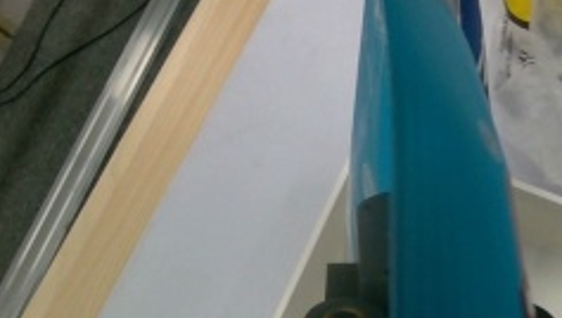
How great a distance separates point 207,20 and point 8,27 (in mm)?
1210

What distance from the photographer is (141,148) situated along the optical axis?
493mm

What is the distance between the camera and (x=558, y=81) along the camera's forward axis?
0.300m

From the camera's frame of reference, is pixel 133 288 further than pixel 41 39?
No

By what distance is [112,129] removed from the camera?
52.50 inches

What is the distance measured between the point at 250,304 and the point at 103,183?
19.0cm

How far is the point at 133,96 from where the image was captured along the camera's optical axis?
1.347 meters

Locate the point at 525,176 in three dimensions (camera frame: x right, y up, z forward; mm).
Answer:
(181, -13, 362)

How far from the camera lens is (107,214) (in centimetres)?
47.9

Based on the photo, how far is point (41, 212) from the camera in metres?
1.308

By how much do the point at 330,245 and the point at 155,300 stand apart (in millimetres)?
171

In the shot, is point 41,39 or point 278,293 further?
point 41,39

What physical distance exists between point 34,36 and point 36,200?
1.526 ft

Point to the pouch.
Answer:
(435, 212)

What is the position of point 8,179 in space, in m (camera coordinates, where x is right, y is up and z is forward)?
(-0.665, -0.054, 1.369)

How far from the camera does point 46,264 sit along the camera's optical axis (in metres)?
1.260

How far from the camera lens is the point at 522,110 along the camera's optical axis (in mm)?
328

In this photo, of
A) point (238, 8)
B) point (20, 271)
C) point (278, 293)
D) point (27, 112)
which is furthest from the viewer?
point (27, 112)
